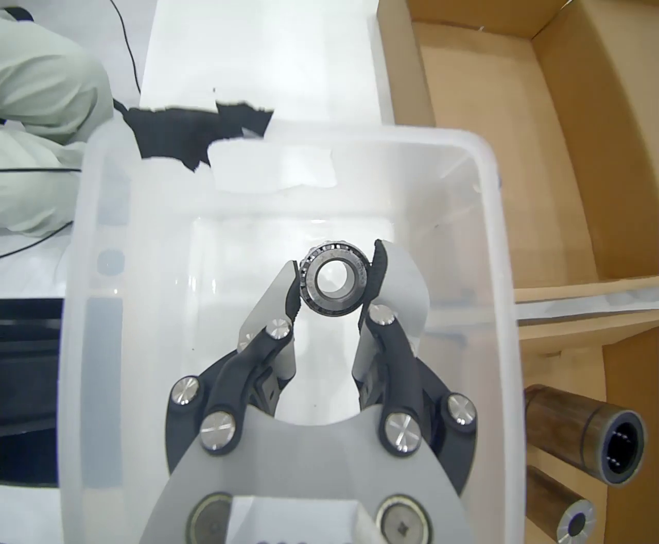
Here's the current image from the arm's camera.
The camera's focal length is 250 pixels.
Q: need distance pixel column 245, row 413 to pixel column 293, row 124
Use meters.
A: It comes to 0.118 m.
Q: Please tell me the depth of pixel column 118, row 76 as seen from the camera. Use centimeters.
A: It's about 81.6 cm away.
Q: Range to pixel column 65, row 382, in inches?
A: Approximately 3.5 in.
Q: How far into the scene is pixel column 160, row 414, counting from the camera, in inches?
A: It's about 6.8 in away.
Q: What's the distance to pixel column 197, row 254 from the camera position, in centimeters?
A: 19.4 cm or so.
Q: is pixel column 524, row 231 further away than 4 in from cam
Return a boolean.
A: true
